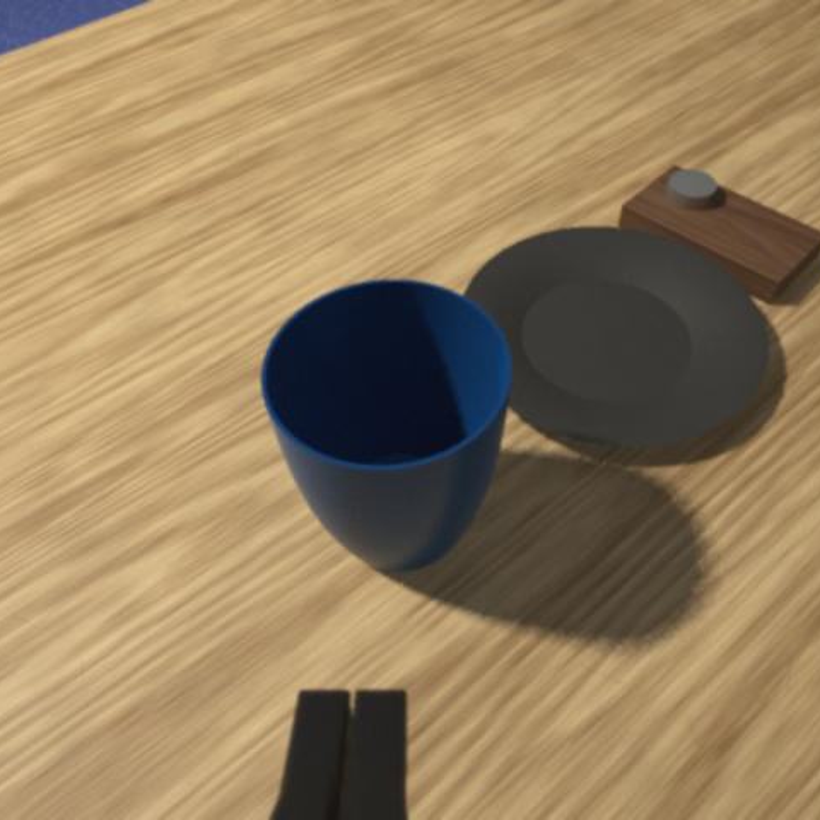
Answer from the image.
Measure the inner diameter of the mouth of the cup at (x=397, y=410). 9.1 cm
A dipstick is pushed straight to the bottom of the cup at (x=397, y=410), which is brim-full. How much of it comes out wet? 10.8 cm
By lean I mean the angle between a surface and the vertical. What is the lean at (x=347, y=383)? 6 deg
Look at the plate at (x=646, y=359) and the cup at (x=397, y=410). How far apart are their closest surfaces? 3.9 cm
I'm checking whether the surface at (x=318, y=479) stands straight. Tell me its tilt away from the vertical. 1 deg
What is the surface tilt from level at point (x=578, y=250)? 16 deg
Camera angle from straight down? 38 deg
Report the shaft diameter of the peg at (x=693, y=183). 3.0 cm
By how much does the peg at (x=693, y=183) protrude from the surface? 1.0 cm
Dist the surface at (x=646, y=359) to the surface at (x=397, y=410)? 15.3 cm
